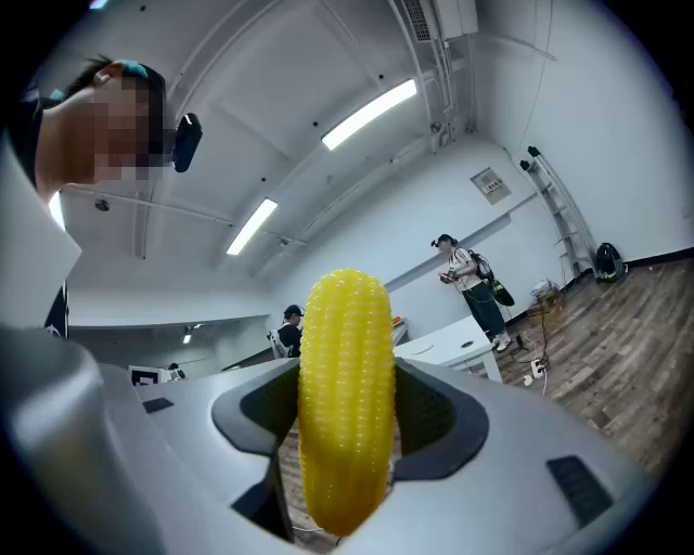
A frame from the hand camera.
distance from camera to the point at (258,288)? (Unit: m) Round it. From where the picture was taken, the point at (258,288) is about 3.7 metres away.
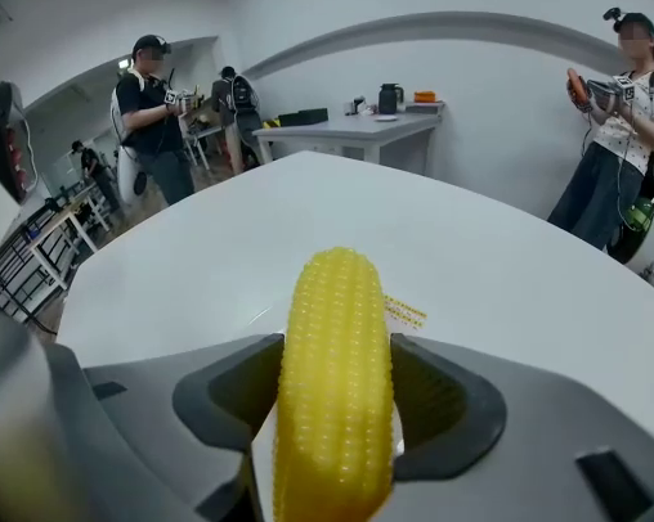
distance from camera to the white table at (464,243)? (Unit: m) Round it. From where the picture was taken, the white table at (464,243) is about 0.2 metres away.
